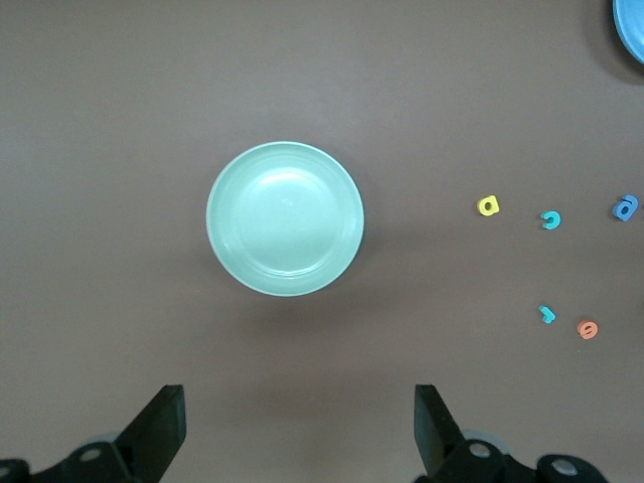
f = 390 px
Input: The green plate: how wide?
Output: Around 7.8in, I'd say.
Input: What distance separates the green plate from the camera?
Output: The green plate sits about 20.0in away.
